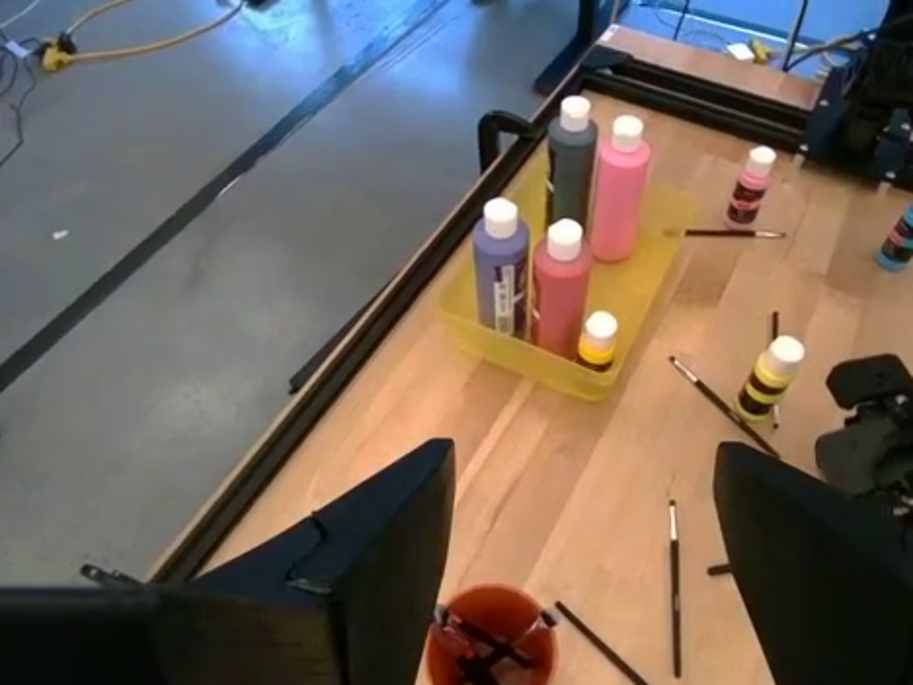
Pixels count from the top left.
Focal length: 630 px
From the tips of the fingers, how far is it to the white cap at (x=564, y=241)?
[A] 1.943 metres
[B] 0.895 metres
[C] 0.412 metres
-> C
